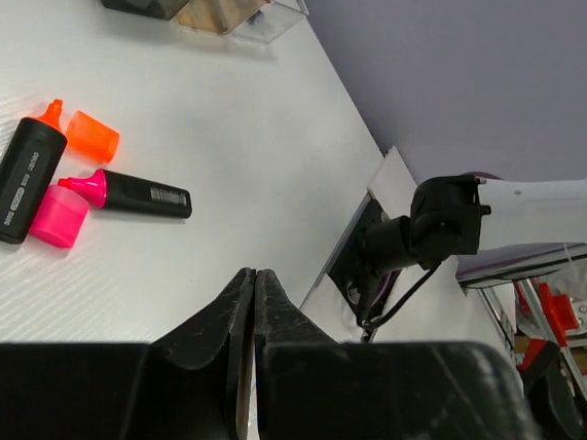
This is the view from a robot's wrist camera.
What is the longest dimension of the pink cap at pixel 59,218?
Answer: 1.3 inches.
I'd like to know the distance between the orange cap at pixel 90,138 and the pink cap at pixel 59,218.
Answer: 2.5 inches.
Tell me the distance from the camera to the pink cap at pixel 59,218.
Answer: 9.1 inches.
